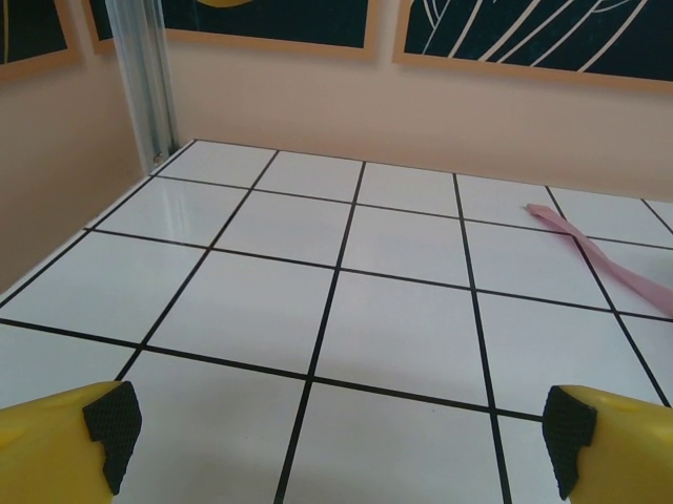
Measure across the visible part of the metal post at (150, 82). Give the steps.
True size ≈ 5.1 cm
Endpoints: (125, 88), (170, 78)
Size in pixels = √((170 - 125)² + (88 - 78)²) = 46 px
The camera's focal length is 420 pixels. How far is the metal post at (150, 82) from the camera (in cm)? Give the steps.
Distance = focal length × true size / size in pixels = 420 × 5.1 / 46 = 46.6 cm
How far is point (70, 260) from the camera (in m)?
0.297
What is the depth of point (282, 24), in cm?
42.7
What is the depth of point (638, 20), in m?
0.381
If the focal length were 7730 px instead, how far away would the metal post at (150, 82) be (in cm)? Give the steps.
Distance = focal length × true size / size in pixels = 7730 × 5.1 / 46 = 857.0 cm
